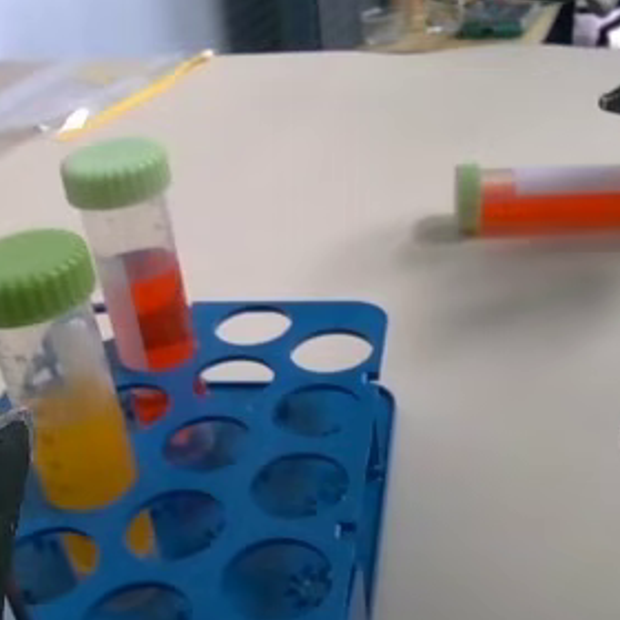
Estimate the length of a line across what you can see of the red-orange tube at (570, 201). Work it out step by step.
True size: about 3.3 cm
Edge pixels: (570, 167), (570, 233)
Size in the image = 233 - 167 = 66 px
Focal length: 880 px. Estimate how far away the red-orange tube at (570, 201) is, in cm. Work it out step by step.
Depth = focal length * true size / size in the image = 880 * 3.3 / 66 = 44.0 cm
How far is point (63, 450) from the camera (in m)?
0.23
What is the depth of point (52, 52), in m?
0.99
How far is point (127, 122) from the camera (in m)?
0.70
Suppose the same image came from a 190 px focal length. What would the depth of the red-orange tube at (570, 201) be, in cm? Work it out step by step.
Depth = focal length * true size / size in the image = 190 * 3.3 / 66 = 9.5 cm
